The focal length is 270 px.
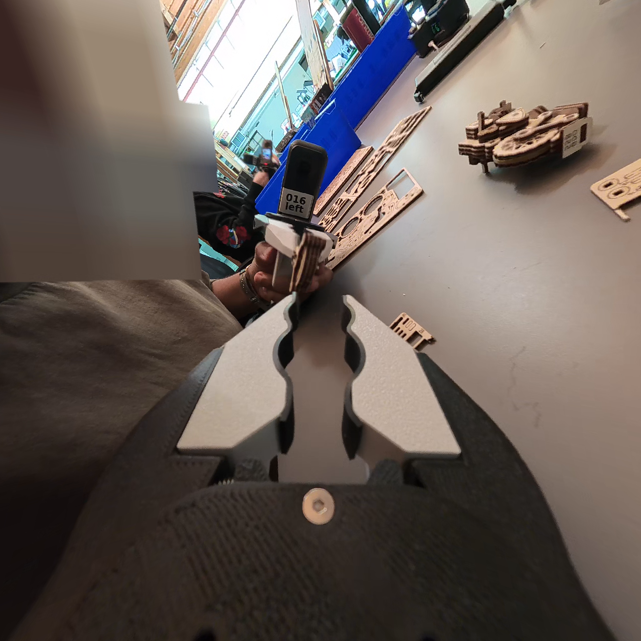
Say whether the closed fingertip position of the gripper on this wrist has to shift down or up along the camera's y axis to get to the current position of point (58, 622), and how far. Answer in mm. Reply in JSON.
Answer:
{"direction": "down", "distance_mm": 60}

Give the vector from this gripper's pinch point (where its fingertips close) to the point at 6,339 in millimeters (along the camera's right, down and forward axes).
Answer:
(-208, 27, 25)

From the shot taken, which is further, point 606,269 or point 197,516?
point 606,269

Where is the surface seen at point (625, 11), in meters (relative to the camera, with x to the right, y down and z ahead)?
(0.228, -0.232, 0.201)

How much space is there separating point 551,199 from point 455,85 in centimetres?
34.4

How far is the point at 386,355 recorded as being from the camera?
0.092 meters

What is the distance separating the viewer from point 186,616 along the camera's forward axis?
38 millimetres

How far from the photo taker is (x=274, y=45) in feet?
14.719

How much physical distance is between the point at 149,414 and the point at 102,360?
192mm

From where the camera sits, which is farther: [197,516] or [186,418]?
[186,418]

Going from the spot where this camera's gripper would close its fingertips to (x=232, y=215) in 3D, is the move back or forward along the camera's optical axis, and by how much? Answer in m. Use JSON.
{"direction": "forward", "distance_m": 1.059}

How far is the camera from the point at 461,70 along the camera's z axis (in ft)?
1.307

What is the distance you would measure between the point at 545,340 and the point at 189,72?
6.690 meters

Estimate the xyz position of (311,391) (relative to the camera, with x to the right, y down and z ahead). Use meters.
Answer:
(-0.008, 0.063, 0.237)

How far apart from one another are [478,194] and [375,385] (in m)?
0.211

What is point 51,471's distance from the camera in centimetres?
15.4

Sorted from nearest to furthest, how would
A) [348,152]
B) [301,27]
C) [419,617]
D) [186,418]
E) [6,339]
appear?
[419,617] < [186,418] < [6,339] < [348,152] < [301,27]

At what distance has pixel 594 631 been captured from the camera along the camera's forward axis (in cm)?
4.0

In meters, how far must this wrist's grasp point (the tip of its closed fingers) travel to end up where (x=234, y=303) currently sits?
0.285

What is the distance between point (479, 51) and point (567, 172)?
37.4cm

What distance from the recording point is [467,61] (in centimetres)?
39.8

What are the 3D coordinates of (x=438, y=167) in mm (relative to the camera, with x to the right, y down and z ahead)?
(127, -164, 288)

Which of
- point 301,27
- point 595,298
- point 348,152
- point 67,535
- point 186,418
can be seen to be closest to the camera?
point 186,418

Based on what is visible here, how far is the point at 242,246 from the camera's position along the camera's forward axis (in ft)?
4.131

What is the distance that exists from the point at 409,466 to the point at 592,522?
0.245 ft

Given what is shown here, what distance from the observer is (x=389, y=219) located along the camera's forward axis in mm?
302

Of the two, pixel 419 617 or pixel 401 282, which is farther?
pixel 401 282
